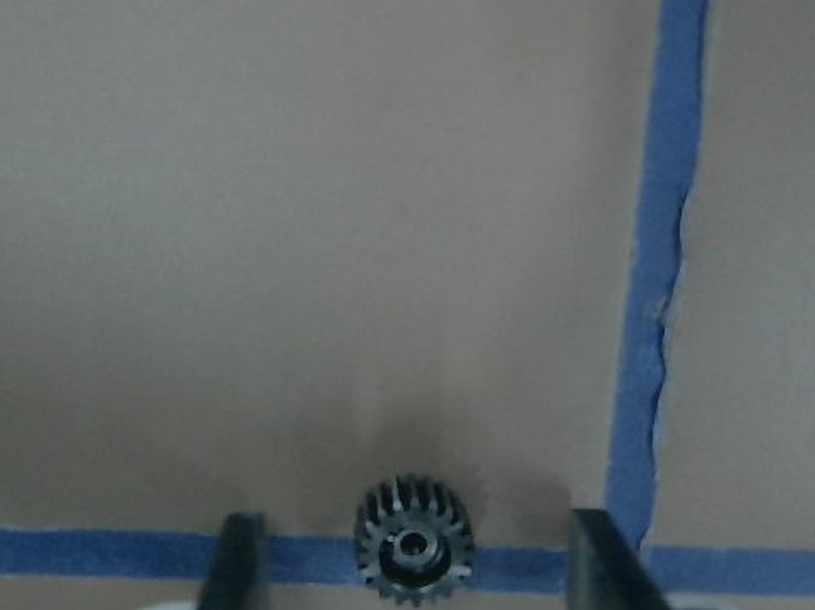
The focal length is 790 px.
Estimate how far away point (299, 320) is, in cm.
14.7
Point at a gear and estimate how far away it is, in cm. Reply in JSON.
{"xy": [414, 540], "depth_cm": 15.0}
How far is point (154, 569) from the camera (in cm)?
15.5
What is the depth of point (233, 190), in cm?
14.3
